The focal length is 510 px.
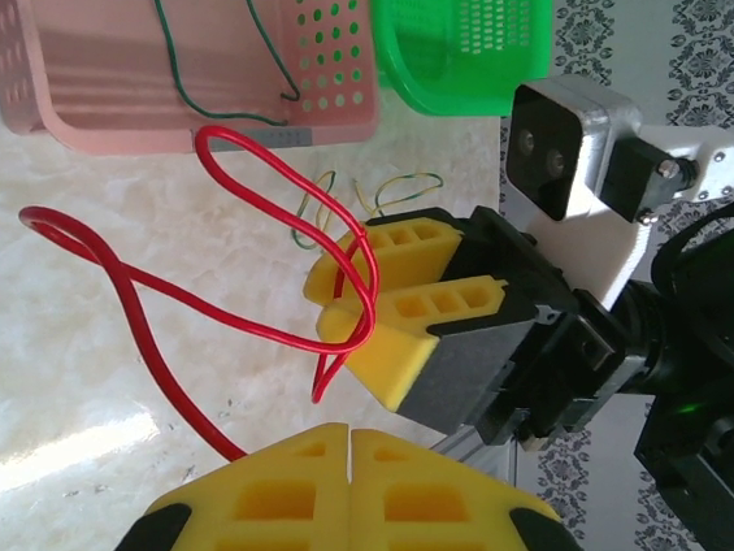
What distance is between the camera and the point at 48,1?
25.3 cm

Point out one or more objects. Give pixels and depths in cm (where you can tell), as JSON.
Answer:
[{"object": "pink basket", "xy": [329, 66], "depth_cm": 35.1}, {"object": "cable", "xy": [134, 300]}]

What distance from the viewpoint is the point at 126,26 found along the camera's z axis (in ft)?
0.935

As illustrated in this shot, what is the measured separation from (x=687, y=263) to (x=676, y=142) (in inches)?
3.06

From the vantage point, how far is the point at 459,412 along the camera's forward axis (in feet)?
0.607

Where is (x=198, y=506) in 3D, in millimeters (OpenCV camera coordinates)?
(-21, 29, 64)

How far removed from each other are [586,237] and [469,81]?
1.254 ft

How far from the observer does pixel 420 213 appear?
0.709 feet

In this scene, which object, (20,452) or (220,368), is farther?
(220,368)

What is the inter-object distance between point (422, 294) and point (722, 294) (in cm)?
12.3

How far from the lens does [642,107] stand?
0.622 m

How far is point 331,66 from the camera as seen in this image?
0.350 metres

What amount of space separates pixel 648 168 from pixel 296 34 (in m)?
0.284

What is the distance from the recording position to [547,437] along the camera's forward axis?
19.4cm

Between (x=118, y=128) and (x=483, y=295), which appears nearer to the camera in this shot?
(x=483, y=295)

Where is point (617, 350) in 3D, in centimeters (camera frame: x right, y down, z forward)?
(8.5, 2.5, 17.7)

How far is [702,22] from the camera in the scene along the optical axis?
0.573 metres

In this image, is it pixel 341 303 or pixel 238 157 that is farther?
pixel 238 157
